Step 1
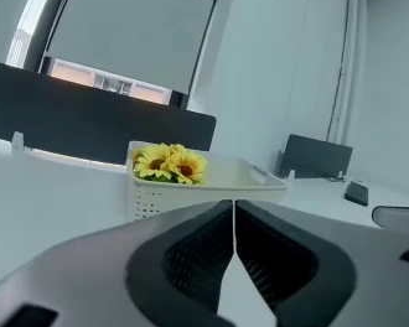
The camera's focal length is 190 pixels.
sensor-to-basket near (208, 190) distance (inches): 13
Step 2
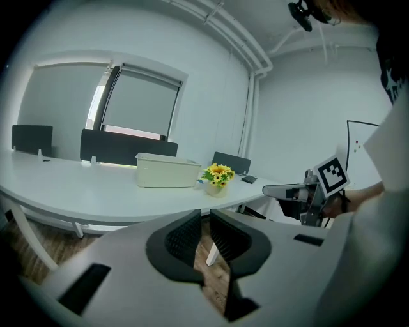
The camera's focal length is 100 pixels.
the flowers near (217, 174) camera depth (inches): 18
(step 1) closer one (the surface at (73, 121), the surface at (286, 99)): surface at (73, 121)
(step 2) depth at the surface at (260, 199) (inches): 60
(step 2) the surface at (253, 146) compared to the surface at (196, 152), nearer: surface at (196, 152)
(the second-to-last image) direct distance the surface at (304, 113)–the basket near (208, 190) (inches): 39
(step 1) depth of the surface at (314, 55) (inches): 37
